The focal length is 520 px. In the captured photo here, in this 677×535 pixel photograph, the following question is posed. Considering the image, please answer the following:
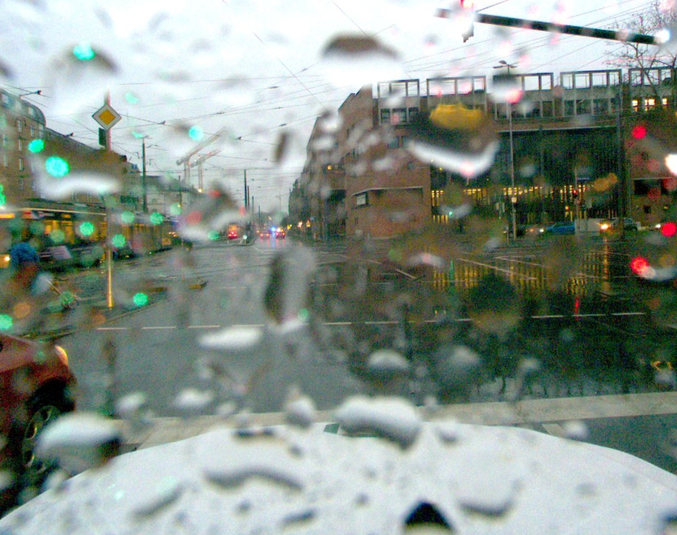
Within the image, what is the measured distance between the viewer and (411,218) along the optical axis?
66.6 m

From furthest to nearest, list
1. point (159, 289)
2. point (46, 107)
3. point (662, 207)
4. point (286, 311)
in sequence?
point (662, 207)
point (159, 289)
point (46, 107)
point (286, 311)

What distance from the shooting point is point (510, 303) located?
137ft

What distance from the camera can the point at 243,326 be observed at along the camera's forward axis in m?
8.17

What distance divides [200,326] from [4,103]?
607 centimetres

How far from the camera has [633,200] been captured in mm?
62787

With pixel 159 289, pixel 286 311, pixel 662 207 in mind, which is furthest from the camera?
pixel 662 207

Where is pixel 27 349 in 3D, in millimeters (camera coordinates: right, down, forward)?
(-1809, 464, 3191)

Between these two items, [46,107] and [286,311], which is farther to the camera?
[46,107]

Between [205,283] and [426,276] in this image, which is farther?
[426,276]

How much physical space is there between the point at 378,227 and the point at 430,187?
8.36 metres

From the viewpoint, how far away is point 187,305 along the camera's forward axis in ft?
36.7

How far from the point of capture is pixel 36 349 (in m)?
3.32

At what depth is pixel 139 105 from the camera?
36.2ft

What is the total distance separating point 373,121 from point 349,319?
60.7 metres

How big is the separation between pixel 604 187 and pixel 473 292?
31.2 m

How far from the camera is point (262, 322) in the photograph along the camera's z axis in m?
8.55

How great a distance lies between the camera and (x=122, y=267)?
1137 centimetres

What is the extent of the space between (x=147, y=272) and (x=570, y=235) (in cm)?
3916

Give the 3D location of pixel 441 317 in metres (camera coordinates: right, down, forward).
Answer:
(1.73, 0.80, 8.73)

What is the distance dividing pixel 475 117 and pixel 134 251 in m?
60.2

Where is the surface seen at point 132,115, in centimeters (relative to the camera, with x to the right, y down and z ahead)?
(-430, -316, 1095)

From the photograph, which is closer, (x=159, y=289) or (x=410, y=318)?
(x=410, y=318)
